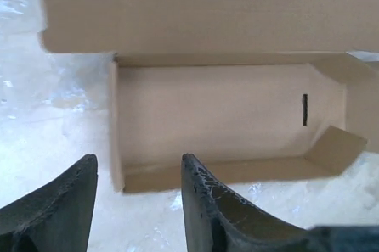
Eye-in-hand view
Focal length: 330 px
Q: how far are the fingertips from the paper box at [221, 121]?
(A) 16.3 centimetres
(B) 7.4 centimetres
=> A
